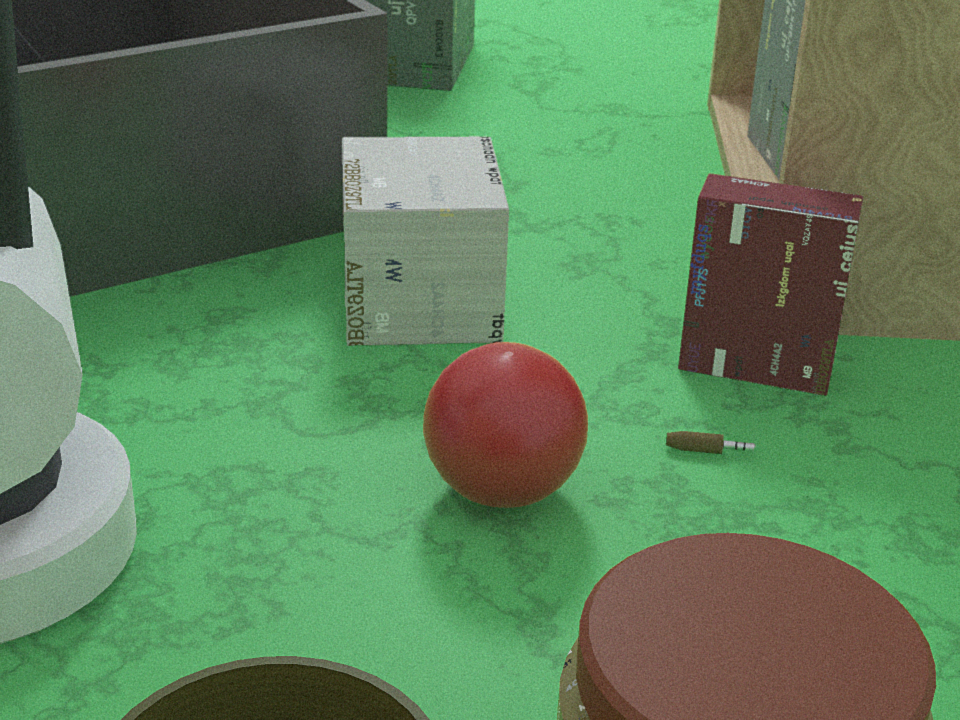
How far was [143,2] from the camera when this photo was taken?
99.8 cm

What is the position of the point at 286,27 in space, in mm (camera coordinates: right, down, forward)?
(-98, -168, 741)

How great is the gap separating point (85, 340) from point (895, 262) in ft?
1.289

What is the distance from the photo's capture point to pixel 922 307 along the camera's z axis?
0.721 meters

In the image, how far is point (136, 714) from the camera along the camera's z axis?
0.374 metres

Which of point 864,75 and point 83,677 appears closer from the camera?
point 83,677

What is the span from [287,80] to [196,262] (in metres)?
0.107

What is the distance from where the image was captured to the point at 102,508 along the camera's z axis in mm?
536

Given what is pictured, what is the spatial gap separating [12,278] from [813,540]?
0.323 m

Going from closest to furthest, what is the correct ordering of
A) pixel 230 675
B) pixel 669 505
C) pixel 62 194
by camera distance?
pixel 230 675 < pixel 669 505 < pixel 62 194

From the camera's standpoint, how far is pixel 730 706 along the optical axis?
304 mm

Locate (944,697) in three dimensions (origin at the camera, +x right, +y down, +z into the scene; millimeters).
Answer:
(163, 118, 513)

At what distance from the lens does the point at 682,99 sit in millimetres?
1005

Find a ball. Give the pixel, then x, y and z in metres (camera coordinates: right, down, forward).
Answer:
(505, 425), at (0.010, 0.025, 0.559)

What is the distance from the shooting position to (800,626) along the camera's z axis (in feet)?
1.070

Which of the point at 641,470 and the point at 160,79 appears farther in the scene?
the point at 160,79

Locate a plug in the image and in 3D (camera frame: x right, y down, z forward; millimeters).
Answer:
(704,442), at (97, 36, 633)

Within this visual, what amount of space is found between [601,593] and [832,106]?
399 mm

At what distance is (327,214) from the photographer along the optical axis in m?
0.803
